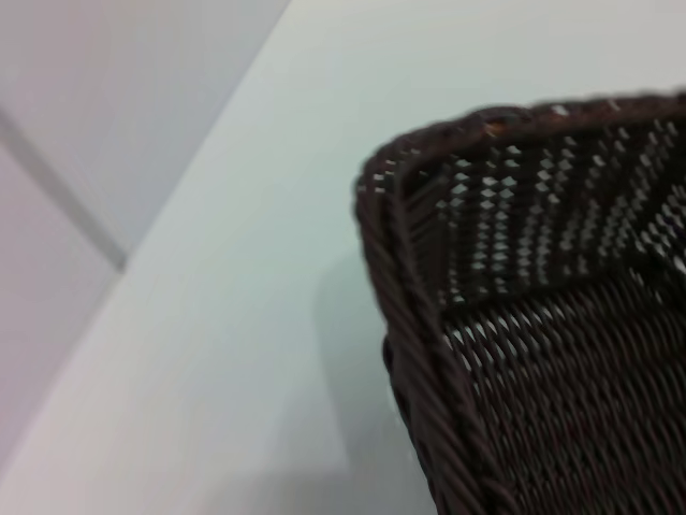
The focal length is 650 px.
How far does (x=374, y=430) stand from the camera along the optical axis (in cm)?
36.5

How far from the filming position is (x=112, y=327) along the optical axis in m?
0.427

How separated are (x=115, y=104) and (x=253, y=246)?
0.123 m

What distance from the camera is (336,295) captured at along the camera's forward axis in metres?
0.410

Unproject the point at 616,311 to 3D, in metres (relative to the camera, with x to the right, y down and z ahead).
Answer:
(0.159, 0.031, 0.385)

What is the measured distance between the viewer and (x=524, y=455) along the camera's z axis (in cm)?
34.2

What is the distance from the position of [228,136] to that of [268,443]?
240 mm

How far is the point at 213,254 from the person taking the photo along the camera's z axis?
1.459 feet

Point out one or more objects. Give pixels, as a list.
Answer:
- basket (513, 354)

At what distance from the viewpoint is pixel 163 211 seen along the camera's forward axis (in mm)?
470

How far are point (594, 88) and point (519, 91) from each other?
0.176ft

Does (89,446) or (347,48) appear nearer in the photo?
(89,446)

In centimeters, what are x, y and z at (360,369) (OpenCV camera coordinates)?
(1.0, 6.6, 38.4)

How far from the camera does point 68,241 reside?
1.279 feet

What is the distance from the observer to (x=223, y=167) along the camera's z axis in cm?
48.6

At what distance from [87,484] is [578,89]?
41.6 centimetres

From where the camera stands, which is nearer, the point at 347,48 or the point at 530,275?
the point at 530,275
